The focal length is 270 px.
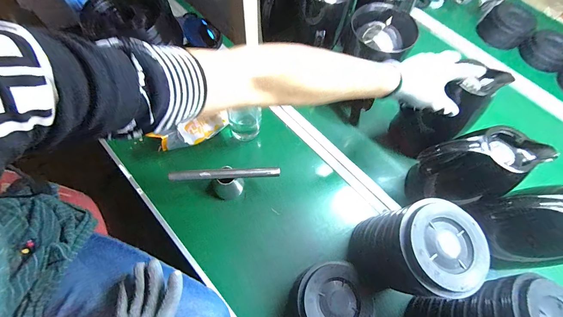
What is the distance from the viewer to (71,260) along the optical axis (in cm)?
42.5

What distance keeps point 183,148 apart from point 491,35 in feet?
3.032

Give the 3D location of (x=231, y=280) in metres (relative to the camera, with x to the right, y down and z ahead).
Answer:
(-0.091, 0.224, 0.493)

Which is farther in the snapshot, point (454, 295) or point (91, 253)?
point (91, 253)

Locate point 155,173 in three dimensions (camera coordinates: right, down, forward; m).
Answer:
(-0.264, 0.032, 0.562)

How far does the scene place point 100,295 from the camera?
1.353ft

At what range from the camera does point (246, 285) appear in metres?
0.489

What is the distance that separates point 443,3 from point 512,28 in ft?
0.678

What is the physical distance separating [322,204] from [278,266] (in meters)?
0.152

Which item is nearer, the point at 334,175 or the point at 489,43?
the point at 334,175

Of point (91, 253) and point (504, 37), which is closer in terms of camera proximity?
point (91, 253)

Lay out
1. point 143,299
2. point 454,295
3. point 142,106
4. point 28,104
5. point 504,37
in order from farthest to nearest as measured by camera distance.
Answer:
point 504,37, point 143,299, point 454,295, point 142,106, point 28,104

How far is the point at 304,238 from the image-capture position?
51.7 cm

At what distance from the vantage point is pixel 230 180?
49.5cm

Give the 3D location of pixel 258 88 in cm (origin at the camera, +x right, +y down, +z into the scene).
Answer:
(-2.4, -7.5, 29.0)

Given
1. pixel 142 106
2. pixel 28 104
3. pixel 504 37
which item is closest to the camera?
pixel 28 104

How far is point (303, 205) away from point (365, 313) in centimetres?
21.5

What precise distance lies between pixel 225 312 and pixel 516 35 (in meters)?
1.010

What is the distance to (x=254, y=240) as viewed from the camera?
520mm

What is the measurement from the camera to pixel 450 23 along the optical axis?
0.860 meters

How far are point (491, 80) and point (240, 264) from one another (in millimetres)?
560

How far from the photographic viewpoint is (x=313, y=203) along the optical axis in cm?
55.8

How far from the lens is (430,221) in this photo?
359 mm
